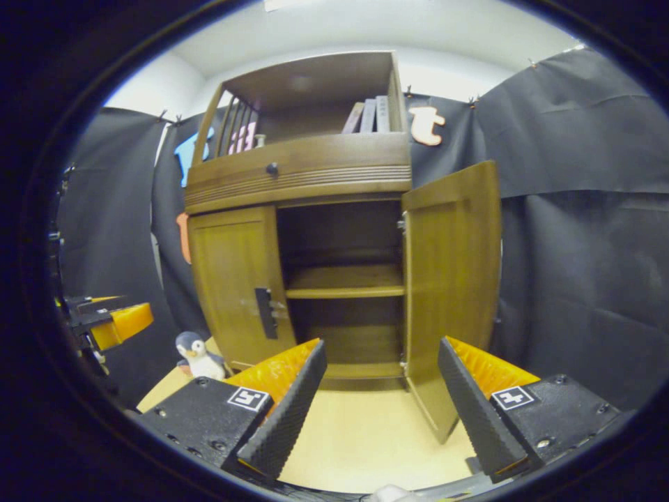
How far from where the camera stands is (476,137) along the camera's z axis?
0.878m

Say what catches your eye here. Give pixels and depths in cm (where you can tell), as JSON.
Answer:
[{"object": "toy penguin", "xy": [196, 354]}, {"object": "open door", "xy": [451, 279], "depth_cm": 23.6}, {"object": "pale wooden floor", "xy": [365, 438]}]

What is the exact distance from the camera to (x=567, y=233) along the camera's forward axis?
42.4 cm

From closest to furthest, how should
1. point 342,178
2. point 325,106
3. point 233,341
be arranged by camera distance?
point 342,178, point 233,341, point 325,106

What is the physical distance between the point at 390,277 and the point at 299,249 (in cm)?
41.6

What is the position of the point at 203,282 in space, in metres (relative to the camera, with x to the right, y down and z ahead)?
(-0.362, 0.089, 0.523)

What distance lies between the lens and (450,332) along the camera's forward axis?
23.7 centimetres

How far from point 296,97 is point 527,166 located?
0.996 meters

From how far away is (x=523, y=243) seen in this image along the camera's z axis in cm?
69.9

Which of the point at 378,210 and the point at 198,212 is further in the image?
the point at 378,210

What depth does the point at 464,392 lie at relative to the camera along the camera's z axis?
0.074m

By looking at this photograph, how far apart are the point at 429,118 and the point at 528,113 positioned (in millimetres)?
527

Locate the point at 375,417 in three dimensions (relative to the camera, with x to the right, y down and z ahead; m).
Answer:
(0.076, 0.494, 0.422)

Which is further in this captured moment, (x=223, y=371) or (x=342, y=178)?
(x=223, y=371)

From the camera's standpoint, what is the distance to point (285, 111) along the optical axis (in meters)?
0.784

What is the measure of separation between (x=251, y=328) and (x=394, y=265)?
0.470 metres

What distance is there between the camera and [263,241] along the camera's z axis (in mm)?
477

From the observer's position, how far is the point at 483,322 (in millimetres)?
161
